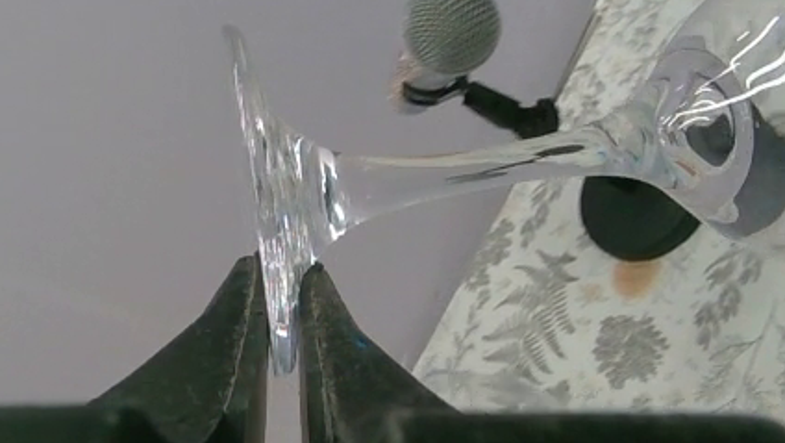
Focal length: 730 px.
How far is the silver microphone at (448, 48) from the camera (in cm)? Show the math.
Real span ≈ 4.4 cm
Endpoints: (404, 39), (487, 57)
Span in pixels = √((487 - 404)² + (57 - 39)²) = 85 px
Distance from the camera = focal length · real span / span in pixels = 730 · 4.4 / 85 = 37.8 cm
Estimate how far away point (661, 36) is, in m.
0.62
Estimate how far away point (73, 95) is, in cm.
59.9
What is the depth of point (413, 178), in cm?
14.5
